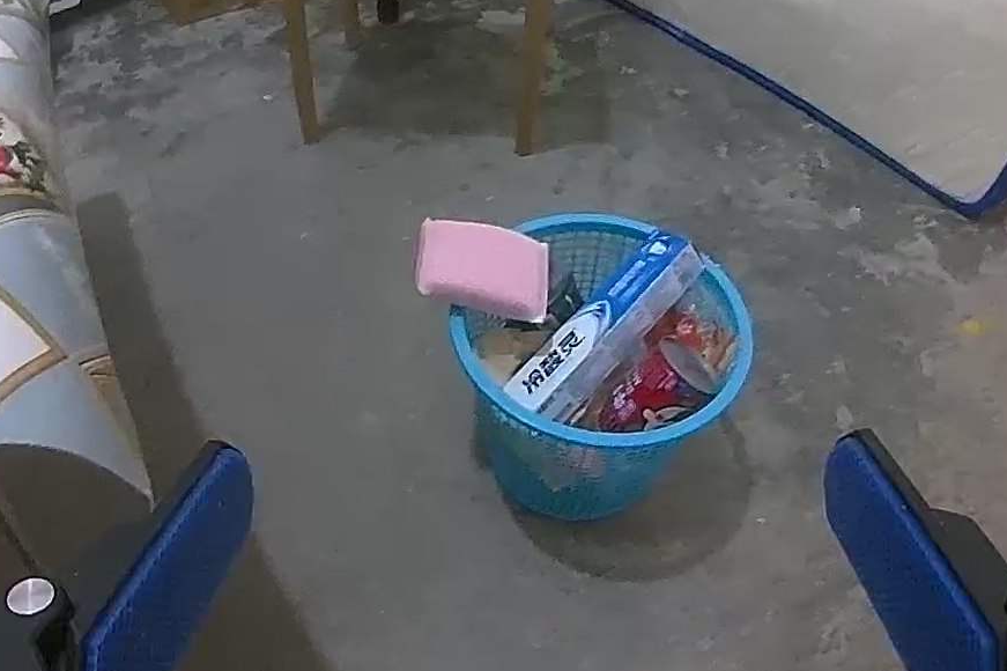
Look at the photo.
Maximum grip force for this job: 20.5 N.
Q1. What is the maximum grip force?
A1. 20.5 N

Q2. What's the biggest dimension of the pink sponge located at (481, 267)?
A2. 11.2 cm

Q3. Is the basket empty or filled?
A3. The basket is filled with several items.

Q4. Estimate how far from the lens the toothpaste box located at (617, 325) is.
A4. 58.2 cm

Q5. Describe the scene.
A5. A blue mesh basket holding a toothpaste box and colourful packaging stands on a grey floor, with a pink sponge-like block at its rim. Wooden furniture legs are behind it, and a patterned roll or covering is on the left. Two blue gripper fingers show at the lower edges.

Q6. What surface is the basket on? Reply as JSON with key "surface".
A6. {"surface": "grey concrete-like floor"}

